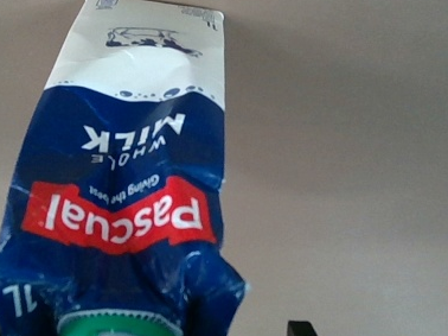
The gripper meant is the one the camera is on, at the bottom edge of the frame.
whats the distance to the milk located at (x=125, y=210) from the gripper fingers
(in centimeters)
6.1 centimeters.
